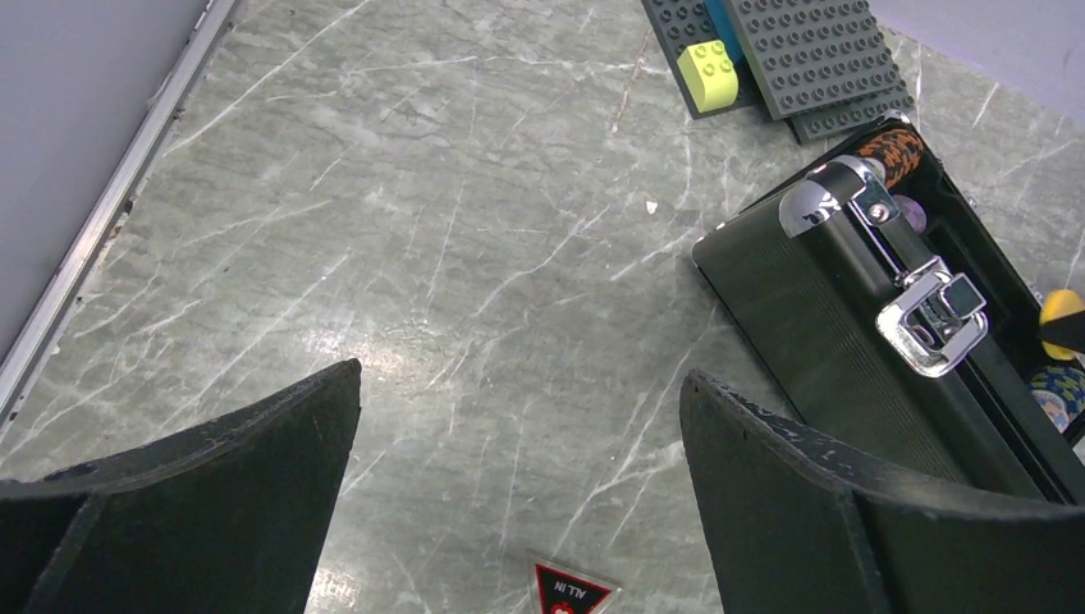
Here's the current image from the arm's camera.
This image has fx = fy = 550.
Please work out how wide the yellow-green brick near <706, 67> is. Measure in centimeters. The breadth of the yellow-green brick near <706, 67> is about 4 centimeters.
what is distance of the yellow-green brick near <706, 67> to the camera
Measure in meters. From where the picture was taken, the yellow-green brick near <706, 67> is about 0.42 meters away.
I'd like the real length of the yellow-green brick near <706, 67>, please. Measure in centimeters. The object referred to as the yellow-green brick near <706, 67> is roughly 5 centimeters long.
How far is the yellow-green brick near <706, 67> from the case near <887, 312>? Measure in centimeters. Taking depth into account, the yellow-green brick near <706, 67> and the case near <887, 312> are 31 centimeters apart.
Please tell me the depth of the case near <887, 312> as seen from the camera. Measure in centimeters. The estimated depth of the case near <887, 312> from the camera is 17 centimeters.
